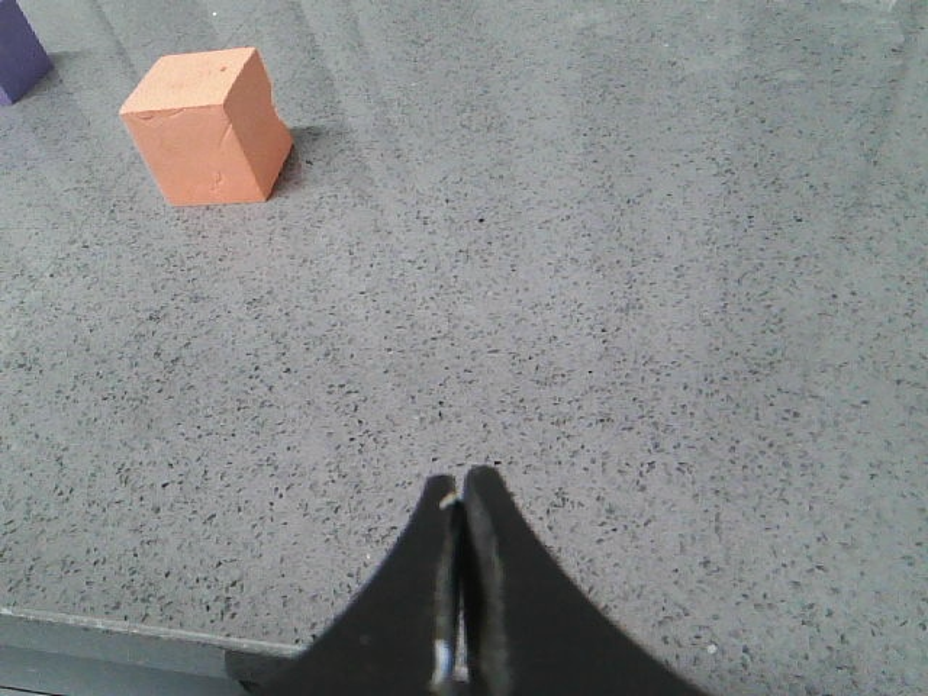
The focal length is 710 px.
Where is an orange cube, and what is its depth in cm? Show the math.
Pixel: (213, 144)
Edges: (179, 55), (234, 202)
Span in pixels = sqrt((234 - 179)^2 + (202 - 55)^2) = 157 px
Real span ≈ 8.7 cm
Distance from the camera = focal length * real span / span in pixels = 710 * 8.7 / 157 = 39.3 cm
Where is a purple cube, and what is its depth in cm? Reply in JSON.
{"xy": [23, 58], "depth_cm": 55.4}
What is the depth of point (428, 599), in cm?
7.6
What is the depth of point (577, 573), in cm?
23.4
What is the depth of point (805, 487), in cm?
24.2
